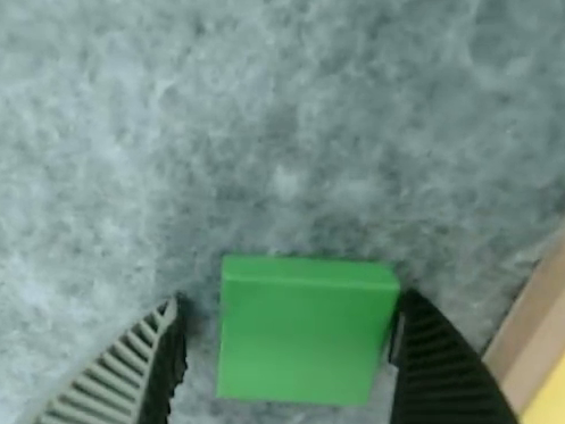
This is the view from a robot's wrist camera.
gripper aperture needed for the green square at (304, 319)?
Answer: 0.034 m
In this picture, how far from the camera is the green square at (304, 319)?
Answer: 0.106 m
